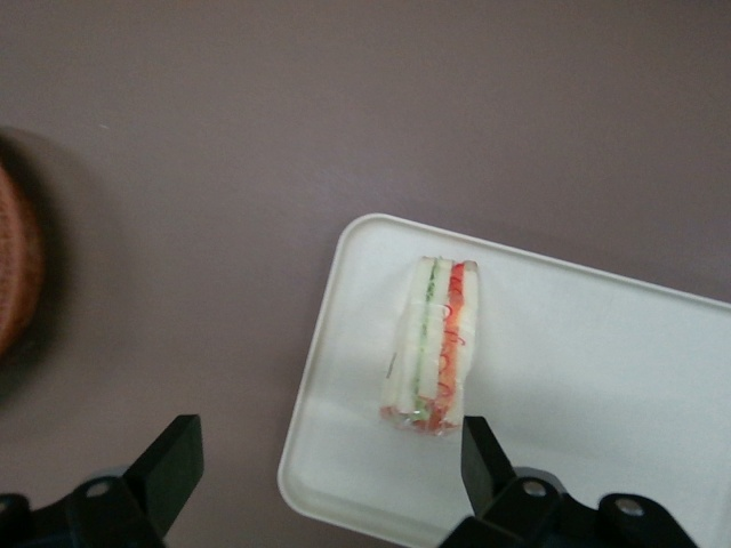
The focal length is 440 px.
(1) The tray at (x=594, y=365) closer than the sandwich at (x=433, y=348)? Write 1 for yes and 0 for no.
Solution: 0
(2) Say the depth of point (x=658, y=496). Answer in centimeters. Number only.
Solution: 37
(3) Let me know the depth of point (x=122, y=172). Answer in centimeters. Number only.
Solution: 40
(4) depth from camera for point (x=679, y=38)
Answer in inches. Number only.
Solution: 14
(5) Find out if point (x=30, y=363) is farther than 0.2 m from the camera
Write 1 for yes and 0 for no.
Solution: 1
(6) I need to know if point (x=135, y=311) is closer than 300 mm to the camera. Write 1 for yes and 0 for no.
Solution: 0
